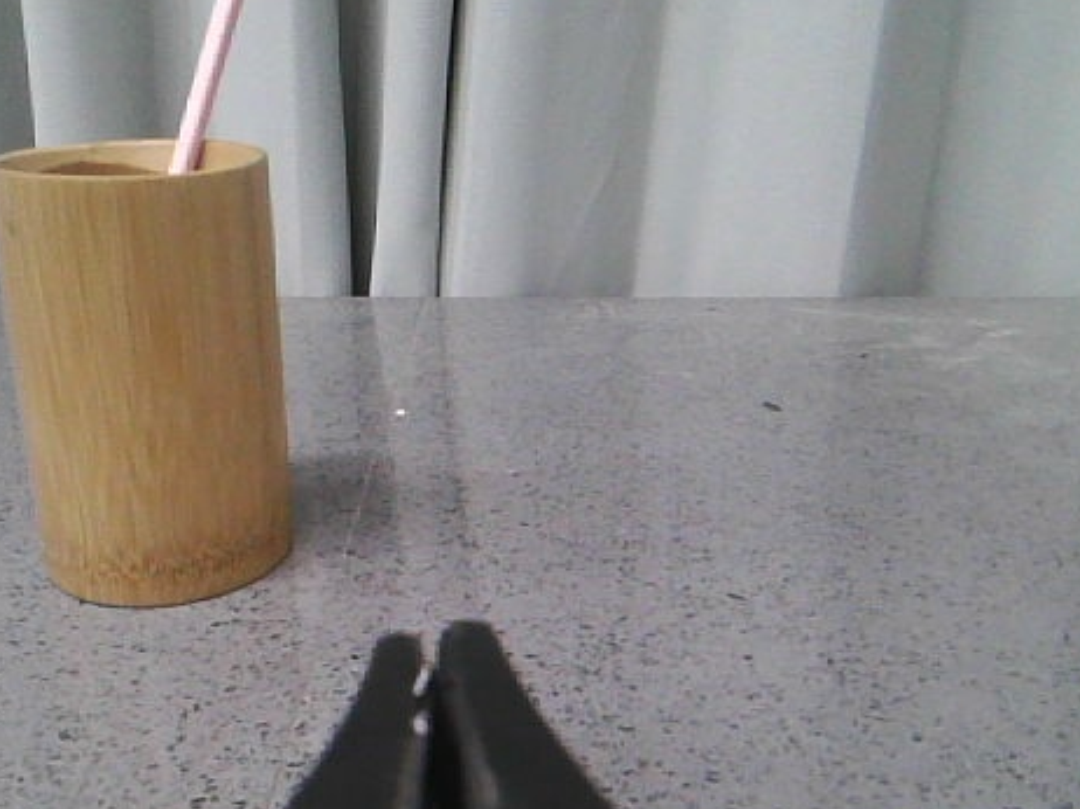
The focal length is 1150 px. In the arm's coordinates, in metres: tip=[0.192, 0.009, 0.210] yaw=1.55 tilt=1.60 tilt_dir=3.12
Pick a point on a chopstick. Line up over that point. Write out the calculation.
Chopstick: at (227, 19)
Going straight down, the gripper lands: below the picture
Offset right in the picture ≈ -0.067 m
Offset up in the picture ≈ 0.292 m
Picture right, in the arm's axes = (cos(yaw), sin(yaw)) = (cos(1.55), sin(1.55)) = (0.021, 1.000)
Picture up, in the arm's axes = (-sin(yaw), cos(yaw)) = (-1.000, 0.021)
Move = offset right × picture right + offset up × picture up = -0.067 × (0.021, 1.000) + 0.292 × (-1.000, 0.021) = (-0.293, -0.061) m
Goal = tip + move = (0.192, 0.009) + (-0.293, -0.061) = (-0.101, -0.052) m
Distance to move = √((-0.293)² + (-0.061)²) = 0.299 m
Lined up before the move (within 0.02 m)? 0.299 ≥ 0.02, so no
